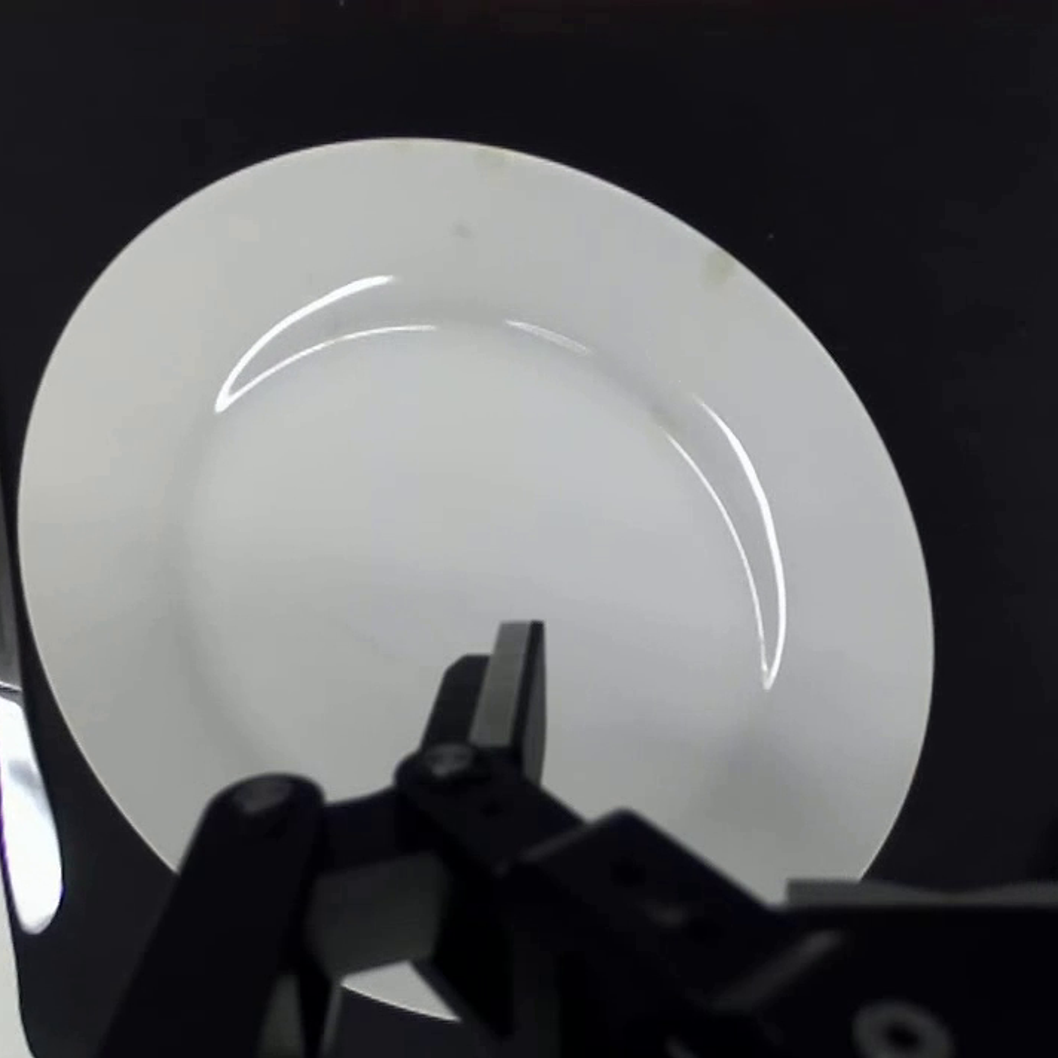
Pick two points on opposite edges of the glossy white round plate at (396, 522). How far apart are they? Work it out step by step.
True size: about 23.7 cm
Edges: (20, 488), (918, 533)
Size in the image = sqrt((918 - 20)^2 + (533 - 488)^2) = 899 px
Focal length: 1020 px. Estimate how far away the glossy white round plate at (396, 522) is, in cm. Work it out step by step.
Depth = focal length * true size / size in the image = 1020 * 23.7 / 899 = 26.9 cm
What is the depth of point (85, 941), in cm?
36.7
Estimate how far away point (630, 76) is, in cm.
22.7
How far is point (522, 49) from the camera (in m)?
0.230
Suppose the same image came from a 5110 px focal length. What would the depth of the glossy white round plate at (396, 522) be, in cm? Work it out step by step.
Depth = focal length * true size / size in the image = 5110 * 23.7 / 899 = 134.7 cm
